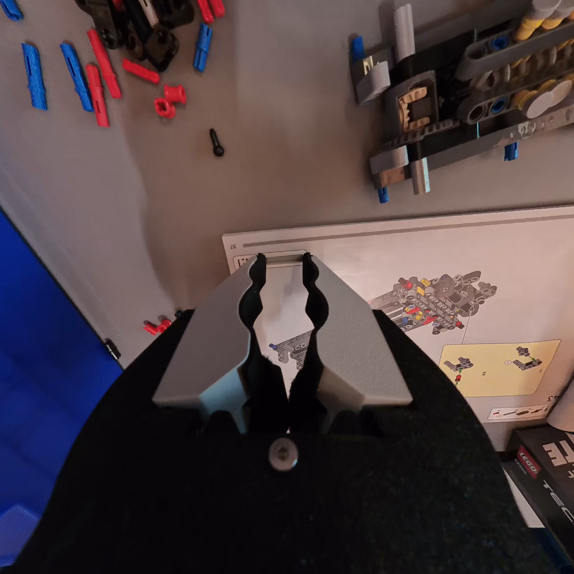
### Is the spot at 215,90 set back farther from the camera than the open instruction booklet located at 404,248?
no

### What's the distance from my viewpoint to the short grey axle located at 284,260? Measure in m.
It's roughly 0.15m from the lens.

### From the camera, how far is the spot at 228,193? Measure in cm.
Its depth is about 14cm.

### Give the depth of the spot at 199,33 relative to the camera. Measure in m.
0.10m from the camera.

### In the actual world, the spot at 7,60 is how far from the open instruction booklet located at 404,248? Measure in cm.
22cm or so.

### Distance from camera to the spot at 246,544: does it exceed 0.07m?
no

